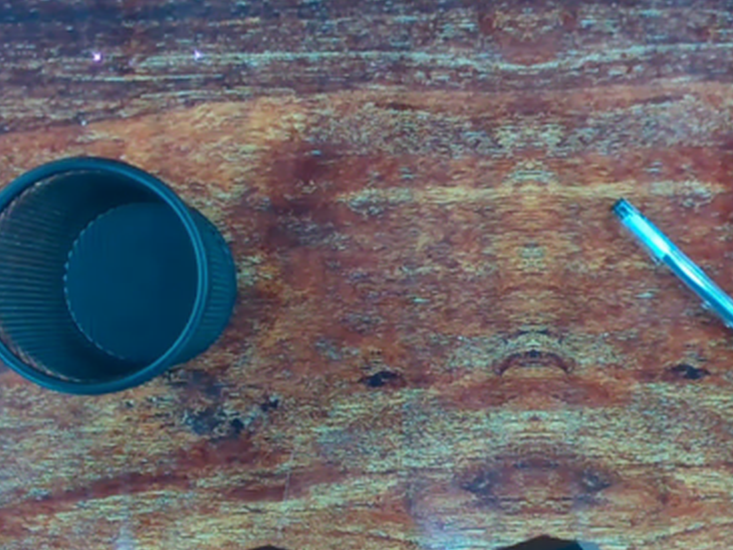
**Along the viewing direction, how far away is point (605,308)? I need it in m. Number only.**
0.444

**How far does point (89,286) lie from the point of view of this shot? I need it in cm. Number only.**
45.1

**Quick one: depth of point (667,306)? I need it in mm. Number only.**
443

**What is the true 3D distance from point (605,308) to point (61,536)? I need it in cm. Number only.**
29.1

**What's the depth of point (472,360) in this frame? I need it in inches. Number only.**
17.6

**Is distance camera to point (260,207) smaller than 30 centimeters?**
no

